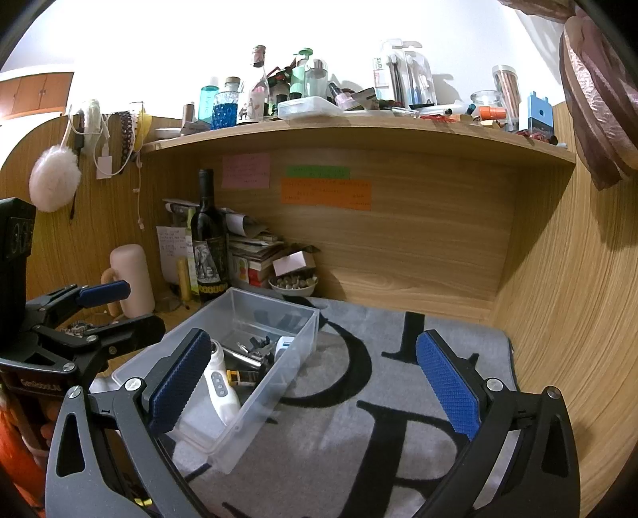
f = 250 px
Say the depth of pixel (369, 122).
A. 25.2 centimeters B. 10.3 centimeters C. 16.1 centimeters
A.
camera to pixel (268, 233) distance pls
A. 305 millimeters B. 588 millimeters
B.
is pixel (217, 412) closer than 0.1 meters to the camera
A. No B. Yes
A.
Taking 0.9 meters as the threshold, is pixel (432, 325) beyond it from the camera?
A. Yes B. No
B.
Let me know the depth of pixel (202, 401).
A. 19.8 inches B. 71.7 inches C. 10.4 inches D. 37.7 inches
C.
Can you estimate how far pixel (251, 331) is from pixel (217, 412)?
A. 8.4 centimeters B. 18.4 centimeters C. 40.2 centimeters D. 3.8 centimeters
B.
